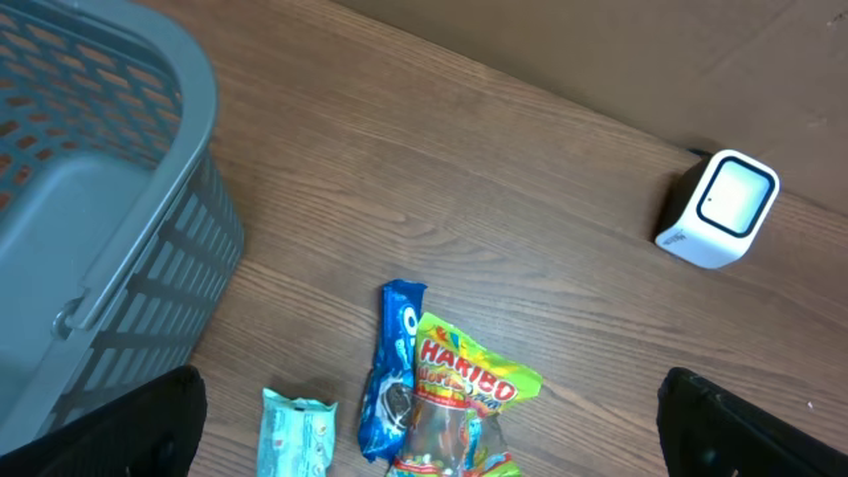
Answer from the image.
vertical offset, wrist-cam image, gripper line to the blue packet seen at 387,403

27.2 cm down

Distance the end effector must still advance to come level with the blue packet seen at 387,403?

25.1 cm

How far do I shift left or right to line up with the blue packet seen at 387,403?

4.0 cm left

Align with the grey basket seen at 122,236: left or right?

left

Tell me how much farther the gripper must advance to line up with the grey basket seen at 122,236.

12.6 cm

